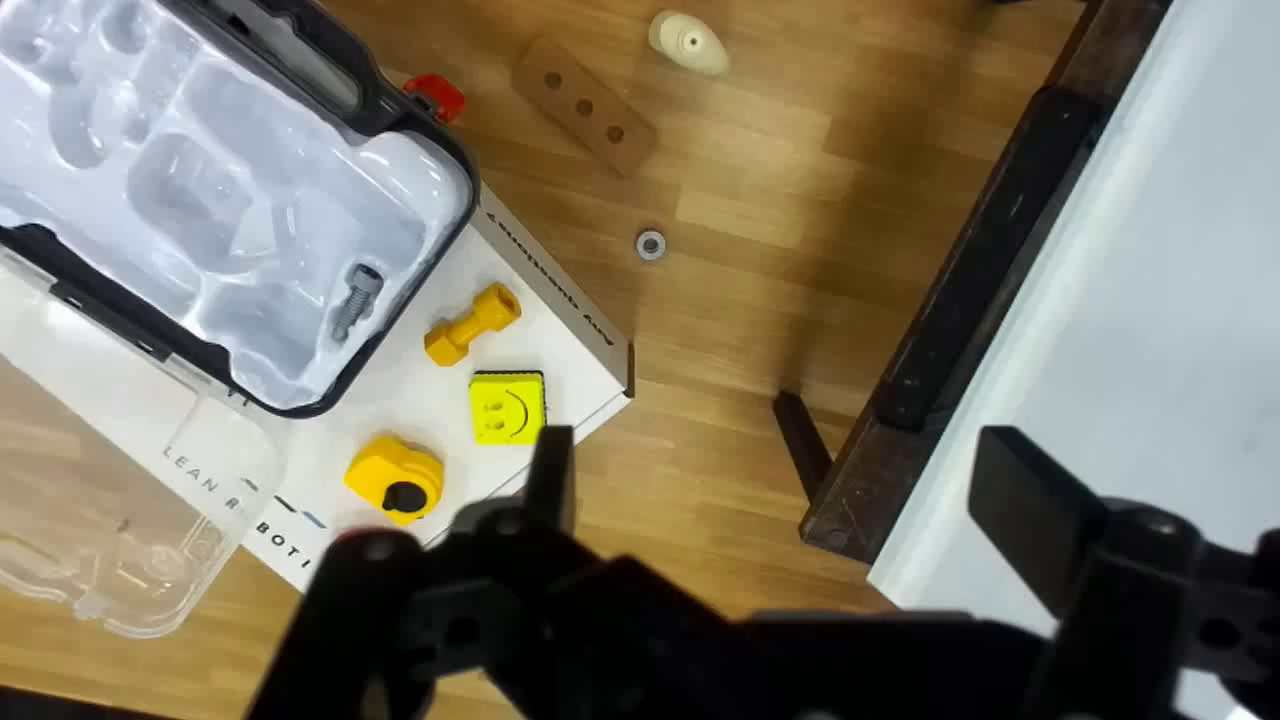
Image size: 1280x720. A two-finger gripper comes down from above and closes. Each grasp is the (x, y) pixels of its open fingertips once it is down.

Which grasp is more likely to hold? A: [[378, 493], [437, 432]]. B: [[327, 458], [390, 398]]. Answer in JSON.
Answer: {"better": "A", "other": "slips"}

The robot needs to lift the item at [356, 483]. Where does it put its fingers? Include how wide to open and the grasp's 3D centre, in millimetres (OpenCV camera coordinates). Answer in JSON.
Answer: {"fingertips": [[359, 427], [452, 498]], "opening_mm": 88, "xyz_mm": [-175, 76, 553]}

